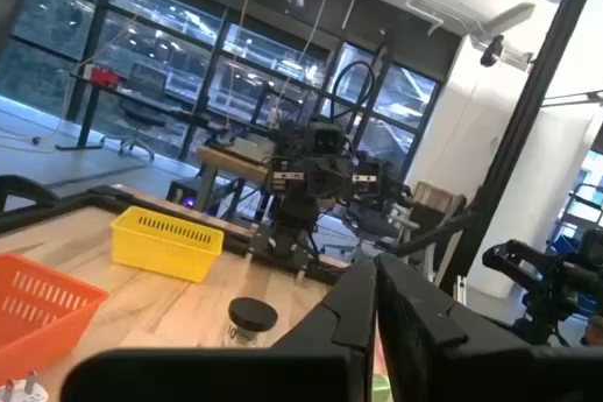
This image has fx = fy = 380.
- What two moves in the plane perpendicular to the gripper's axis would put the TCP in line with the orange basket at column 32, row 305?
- 30.8 cm left; 15.5 cm down
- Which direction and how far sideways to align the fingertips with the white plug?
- 23.2 cm left
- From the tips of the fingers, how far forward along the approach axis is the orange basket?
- 20.5 cm
